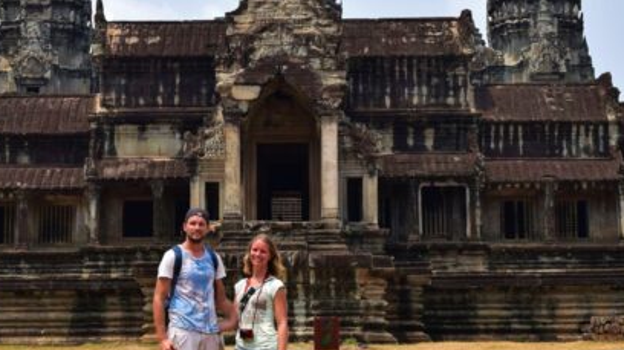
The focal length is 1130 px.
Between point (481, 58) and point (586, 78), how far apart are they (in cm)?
590

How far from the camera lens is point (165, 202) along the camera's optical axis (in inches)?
1492

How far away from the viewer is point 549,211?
1494 inches

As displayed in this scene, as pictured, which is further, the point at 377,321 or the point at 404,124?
the point at 404,124

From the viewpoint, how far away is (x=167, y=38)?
3918 centimetres

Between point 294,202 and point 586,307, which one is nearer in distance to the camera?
point 586,307

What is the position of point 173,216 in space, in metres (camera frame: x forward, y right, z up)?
(38.23, -4.68, -1.39)

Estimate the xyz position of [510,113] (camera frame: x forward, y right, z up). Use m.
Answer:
(39.91, 6.94, 2.15)

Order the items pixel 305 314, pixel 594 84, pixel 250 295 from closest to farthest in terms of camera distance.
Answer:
pixel 250 295, pixel 305 314, pixel 594 84

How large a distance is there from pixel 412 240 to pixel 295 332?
427 inches

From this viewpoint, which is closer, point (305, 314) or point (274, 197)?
point (305, 314)

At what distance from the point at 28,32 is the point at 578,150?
1385 inches

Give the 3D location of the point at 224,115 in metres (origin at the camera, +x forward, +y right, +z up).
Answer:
(32.37, -2.52, 1.71)

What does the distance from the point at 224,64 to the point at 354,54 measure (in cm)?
660

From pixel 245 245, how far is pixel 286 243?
4.18 feet

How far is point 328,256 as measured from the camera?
2714 cm

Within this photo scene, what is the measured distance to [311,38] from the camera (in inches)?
1326

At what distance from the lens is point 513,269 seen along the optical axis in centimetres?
3709

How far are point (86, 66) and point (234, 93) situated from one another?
3353 centimetres

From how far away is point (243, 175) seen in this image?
34775 mm

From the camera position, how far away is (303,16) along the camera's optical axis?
34136 mm

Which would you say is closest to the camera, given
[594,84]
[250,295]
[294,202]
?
[250,295]

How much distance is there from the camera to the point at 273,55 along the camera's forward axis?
3313 cm
